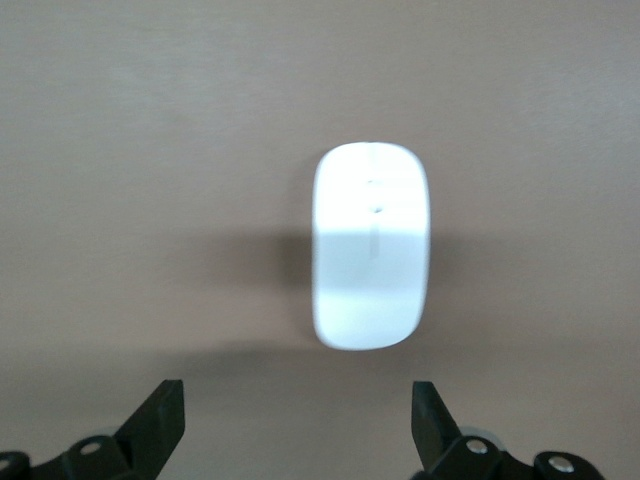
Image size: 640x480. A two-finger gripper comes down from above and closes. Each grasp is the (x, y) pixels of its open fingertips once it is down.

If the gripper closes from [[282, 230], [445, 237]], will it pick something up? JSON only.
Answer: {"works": true}

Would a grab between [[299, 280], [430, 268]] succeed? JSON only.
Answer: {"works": true}

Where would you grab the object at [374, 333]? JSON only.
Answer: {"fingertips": [[292, 249], [436, 247]]}

